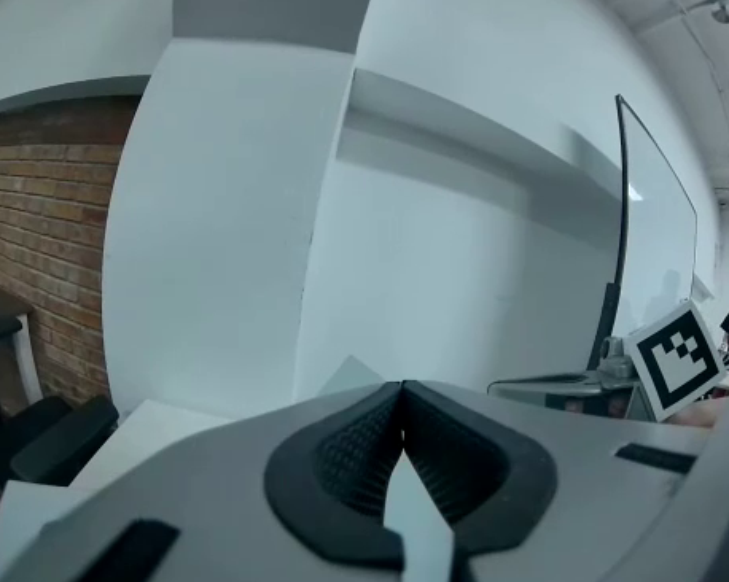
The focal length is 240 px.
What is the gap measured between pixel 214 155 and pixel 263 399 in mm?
441

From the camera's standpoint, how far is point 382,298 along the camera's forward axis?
0.630 m

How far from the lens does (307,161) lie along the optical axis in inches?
14.57

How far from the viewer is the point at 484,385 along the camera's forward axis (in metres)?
0.744

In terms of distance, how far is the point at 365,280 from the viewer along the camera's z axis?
614mm

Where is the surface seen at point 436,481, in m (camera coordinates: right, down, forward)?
(0.028, 0.082, 0.086)

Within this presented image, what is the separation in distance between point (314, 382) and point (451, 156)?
734 mm

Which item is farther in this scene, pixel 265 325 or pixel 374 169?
pixel 374 169

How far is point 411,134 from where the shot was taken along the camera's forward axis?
564 millimetres

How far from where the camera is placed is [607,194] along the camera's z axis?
559 mm

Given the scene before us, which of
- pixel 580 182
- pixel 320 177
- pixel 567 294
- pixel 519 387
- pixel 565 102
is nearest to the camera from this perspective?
pixel 519 387

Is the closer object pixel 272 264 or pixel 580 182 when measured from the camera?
pixel 272 264

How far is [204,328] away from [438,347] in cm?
58.5

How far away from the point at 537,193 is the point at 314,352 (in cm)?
87.3

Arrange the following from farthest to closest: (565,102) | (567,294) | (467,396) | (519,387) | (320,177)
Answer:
(567,294)
(565,102)
(320,177)
(519,387)
(467,396)

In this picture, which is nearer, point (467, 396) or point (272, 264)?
point (467, 396)

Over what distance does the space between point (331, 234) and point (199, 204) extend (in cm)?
30.1

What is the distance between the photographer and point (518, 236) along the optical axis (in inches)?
26.47

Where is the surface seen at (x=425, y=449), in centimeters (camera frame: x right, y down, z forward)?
(2.5, 6.9, 9.3)

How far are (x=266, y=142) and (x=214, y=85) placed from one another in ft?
0.556

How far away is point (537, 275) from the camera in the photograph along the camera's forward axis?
2.338 feet

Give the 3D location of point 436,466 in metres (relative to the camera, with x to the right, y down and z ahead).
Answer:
(0.028, 0.073, 0.086)

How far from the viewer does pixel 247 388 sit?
1.370 feet
